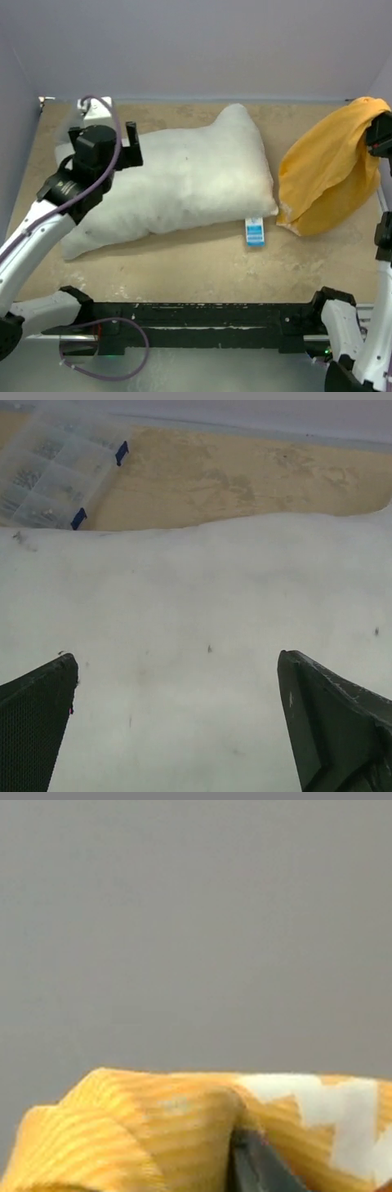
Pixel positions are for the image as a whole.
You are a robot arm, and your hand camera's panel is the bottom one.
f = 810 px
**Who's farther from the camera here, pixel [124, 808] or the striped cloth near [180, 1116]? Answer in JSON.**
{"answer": "pixel [124, 808]"}

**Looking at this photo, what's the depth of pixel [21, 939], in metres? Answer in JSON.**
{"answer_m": 0.722}

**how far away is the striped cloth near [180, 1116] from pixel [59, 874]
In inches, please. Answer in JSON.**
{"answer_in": 22.9}

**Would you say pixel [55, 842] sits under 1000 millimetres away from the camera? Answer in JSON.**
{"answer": true}

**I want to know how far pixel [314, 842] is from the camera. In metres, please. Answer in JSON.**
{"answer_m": 0.629}

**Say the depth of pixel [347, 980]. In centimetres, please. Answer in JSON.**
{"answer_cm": 69.9}

